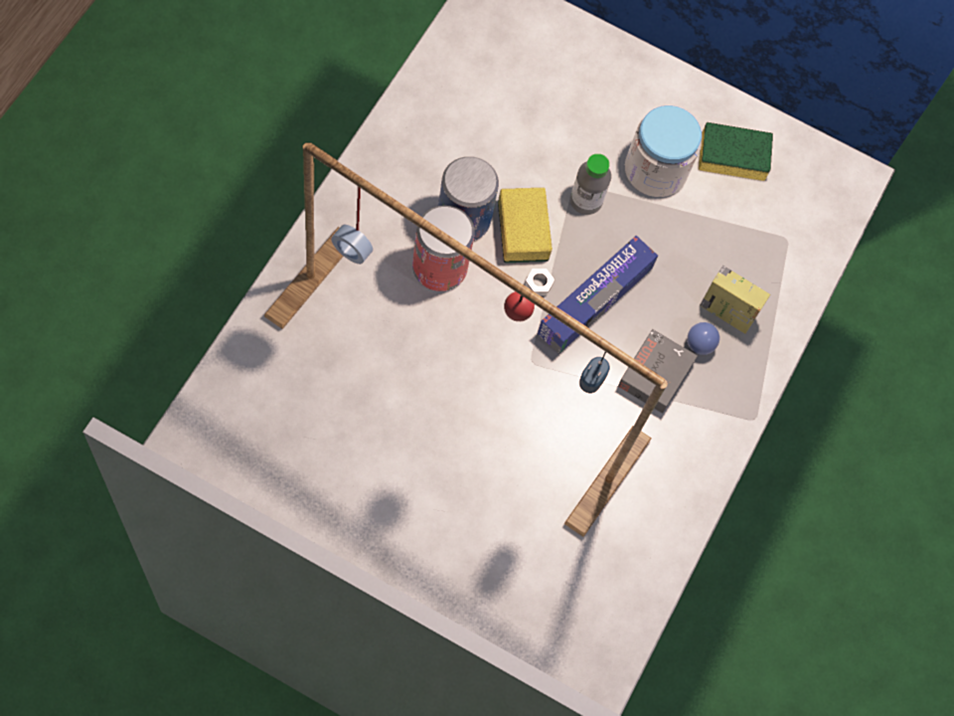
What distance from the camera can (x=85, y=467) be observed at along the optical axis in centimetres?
263.6

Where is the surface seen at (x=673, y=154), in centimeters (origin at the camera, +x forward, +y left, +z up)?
(203.9, -25.8, 26.8)

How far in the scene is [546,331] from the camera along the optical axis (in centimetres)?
201.2

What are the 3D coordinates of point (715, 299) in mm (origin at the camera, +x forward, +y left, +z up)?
(2038, -315, 77)

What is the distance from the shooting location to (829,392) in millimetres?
2815

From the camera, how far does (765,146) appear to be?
2144 mm

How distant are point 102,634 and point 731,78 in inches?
54.30

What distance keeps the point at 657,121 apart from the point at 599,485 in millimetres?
492

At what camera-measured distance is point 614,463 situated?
1897mm

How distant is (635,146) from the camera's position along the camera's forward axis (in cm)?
207.0

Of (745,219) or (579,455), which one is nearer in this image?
(579,455)

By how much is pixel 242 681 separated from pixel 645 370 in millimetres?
1159

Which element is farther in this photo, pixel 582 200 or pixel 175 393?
pixel 175 393

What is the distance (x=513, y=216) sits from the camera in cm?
206.3

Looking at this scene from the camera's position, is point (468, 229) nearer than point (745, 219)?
Yes

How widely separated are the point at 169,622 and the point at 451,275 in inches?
35.50

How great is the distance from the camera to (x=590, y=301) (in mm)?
2016
